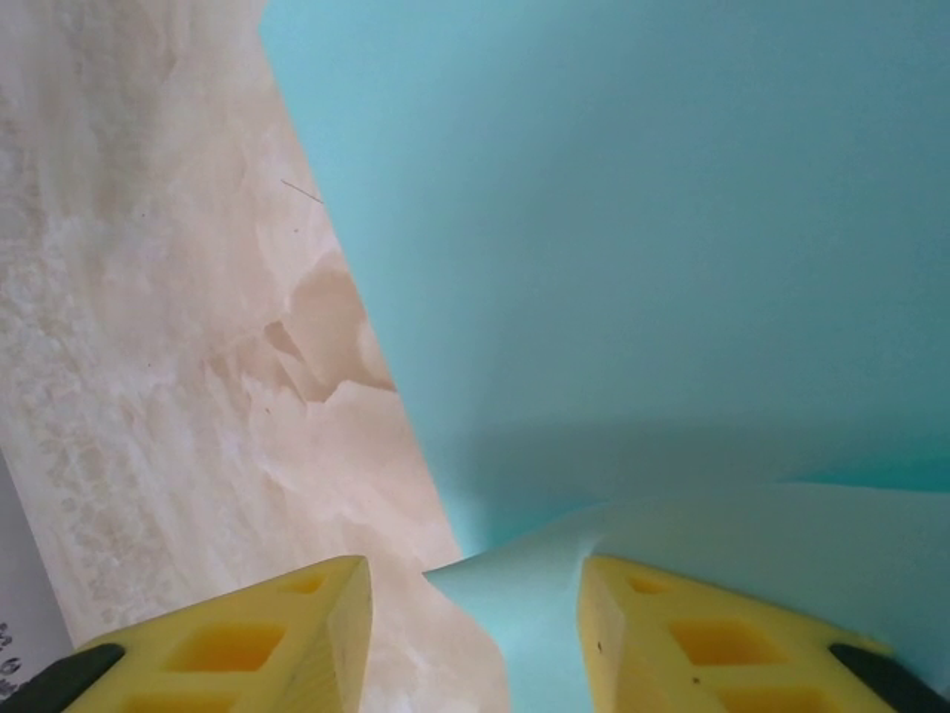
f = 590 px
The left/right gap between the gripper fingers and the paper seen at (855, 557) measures 40 mm to the right.
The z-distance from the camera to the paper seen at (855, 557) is 61 mm.
